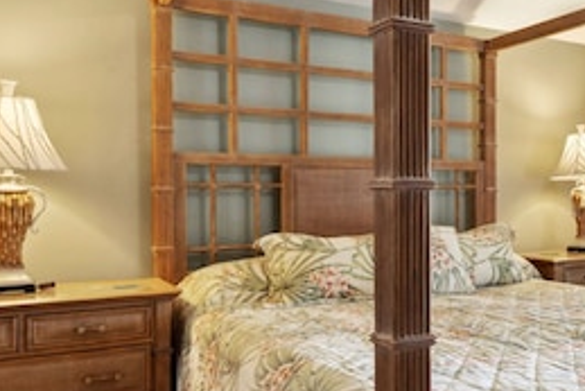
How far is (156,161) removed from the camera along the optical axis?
3273mm

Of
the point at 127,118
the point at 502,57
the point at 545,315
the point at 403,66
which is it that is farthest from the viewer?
the point at 502,57

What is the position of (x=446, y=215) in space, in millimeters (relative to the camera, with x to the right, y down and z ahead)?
(937, 123, 3974)

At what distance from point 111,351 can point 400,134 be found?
1.92 m

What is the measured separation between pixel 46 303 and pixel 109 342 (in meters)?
0.27

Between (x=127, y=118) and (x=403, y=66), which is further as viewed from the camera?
(x=127, y=118)

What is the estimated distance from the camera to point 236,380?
7.24 ft

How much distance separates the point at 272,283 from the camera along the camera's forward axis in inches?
115

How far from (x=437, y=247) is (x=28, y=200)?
1.68 m

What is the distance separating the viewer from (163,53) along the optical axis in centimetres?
325

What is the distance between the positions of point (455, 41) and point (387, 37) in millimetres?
2873

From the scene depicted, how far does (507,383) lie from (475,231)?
202 cm

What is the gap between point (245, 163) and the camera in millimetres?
3417

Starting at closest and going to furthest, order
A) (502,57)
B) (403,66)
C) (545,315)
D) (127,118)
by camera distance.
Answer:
(403,66)
(545,315)
(127,118)
(502,57)

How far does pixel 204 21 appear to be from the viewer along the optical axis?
3441mm

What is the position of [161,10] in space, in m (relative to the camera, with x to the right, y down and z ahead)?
(-0.55, -0.83, 3.23)

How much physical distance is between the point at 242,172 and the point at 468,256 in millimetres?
1203

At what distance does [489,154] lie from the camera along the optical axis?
396 centimetres

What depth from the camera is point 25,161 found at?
2786 mm

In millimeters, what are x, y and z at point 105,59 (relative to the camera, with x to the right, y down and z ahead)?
(-800, -612, 3305)

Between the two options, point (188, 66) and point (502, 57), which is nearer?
point (188, 66)

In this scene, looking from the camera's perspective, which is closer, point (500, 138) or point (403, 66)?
point (403, 66)

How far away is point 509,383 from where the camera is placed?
1.57 meters
